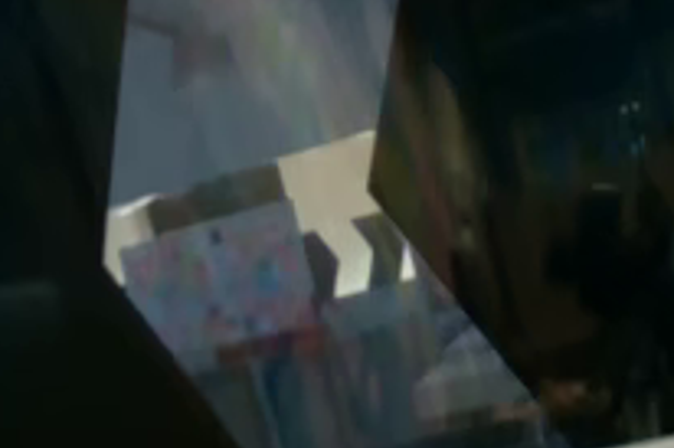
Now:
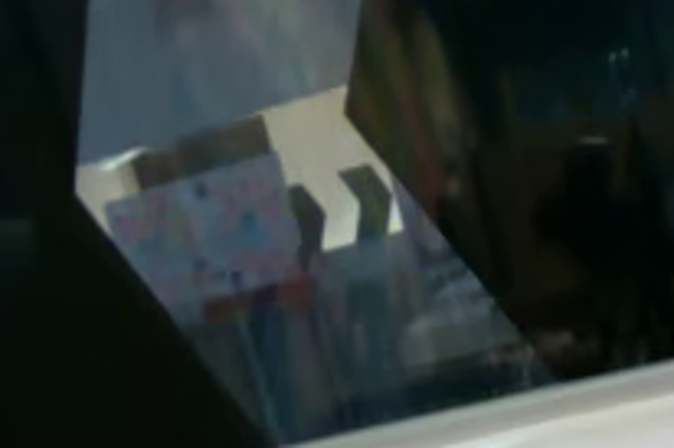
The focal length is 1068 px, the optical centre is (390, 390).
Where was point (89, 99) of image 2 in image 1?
[117, 173]
